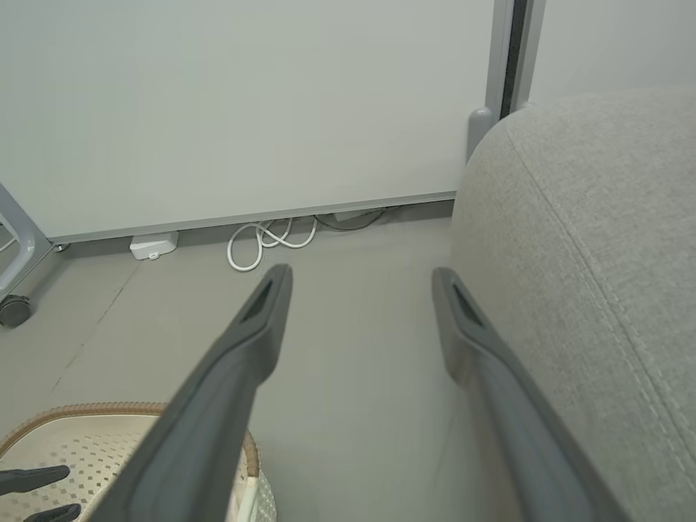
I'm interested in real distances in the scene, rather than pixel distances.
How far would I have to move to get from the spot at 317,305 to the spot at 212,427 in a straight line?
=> Around 58.6 cm
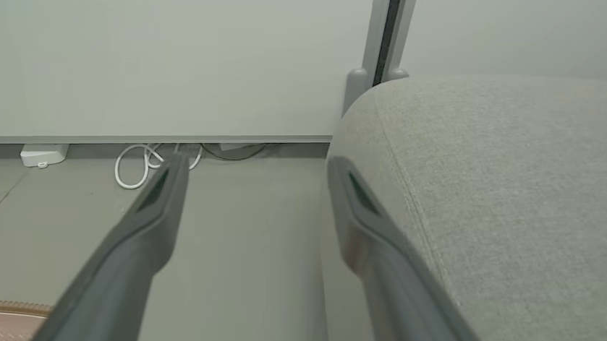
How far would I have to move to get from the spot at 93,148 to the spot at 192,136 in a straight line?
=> Around 28.4 cm
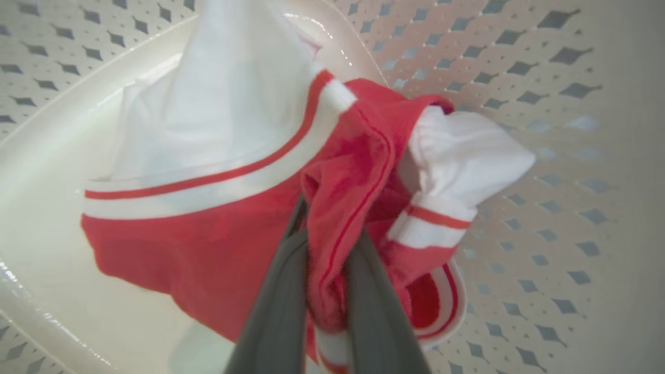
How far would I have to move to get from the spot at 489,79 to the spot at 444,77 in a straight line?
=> Around 2.1 cm
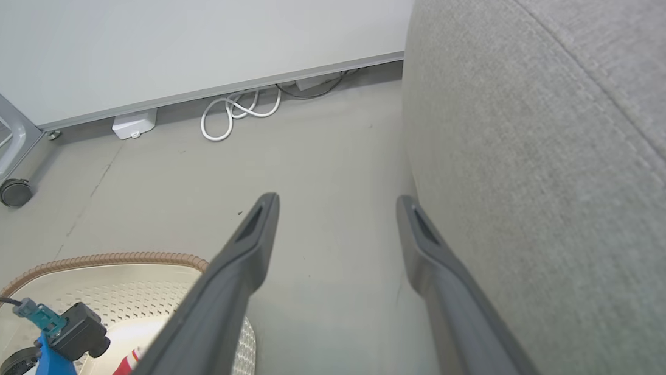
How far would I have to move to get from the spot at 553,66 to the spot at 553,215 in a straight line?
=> Around 6.7 cm
